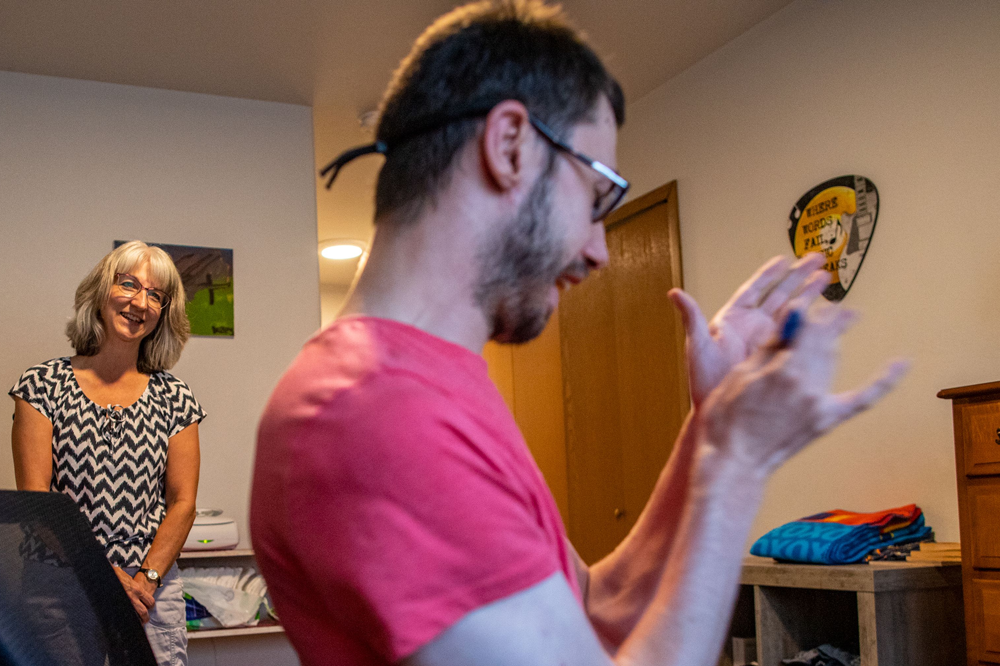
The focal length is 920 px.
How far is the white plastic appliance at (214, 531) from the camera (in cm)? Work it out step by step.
Edges: (185, 540), (238, 540)
Physical span ≈ 20.7 cm
Span in the image = 238 − 185 = 53 px
Distance from the camera = focal length × physical span / span in the image = 920 × 20.7 / 53 = 359.3 cm
